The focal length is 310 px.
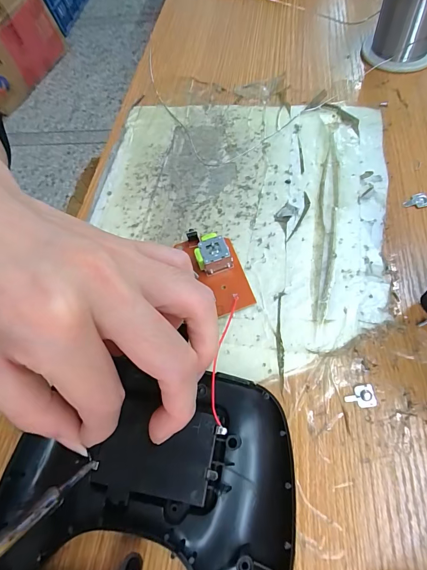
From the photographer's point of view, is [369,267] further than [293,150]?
No

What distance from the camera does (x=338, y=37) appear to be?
0.27m

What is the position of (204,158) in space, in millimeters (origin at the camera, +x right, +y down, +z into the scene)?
(-6, -96, 233)

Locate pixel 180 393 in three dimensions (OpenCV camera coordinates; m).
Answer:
(-0.012, 0.040, 0.122)

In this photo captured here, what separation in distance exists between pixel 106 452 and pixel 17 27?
1.96 meters

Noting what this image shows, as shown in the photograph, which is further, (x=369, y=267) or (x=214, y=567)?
(x=369, y=267)

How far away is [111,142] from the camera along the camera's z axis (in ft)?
0.83

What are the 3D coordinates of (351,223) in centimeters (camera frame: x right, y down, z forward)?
(8.8, -3.9, 18.9)

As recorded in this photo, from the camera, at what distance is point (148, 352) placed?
0.12 meters

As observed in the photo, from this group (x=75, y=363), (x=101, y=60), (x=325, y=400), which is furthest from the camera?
(x=101, y=60)

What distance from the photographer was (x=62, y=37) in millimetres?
1704

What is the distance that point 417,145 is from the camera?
0.683 feet

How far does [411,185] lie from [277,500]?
0.20 meters

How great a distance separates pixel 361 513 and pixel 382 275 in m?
0.12

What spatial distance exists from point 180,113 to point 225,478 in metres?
0.26

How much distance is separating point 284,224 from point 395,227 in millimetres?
69

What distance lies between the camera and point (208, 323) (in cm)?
13.2

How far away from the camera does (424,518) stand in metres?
0.13

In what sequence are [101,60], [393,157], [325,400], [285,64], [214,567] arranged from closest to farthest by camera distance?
1. [214,567]
2. [325,400]
3. [393,157]
4. [285,64]
5. [101,60]

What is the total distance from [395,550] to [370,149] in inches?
8.89

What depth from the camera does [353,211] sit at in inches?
7.56

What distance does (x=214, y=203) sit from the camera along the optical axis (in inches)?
8.41
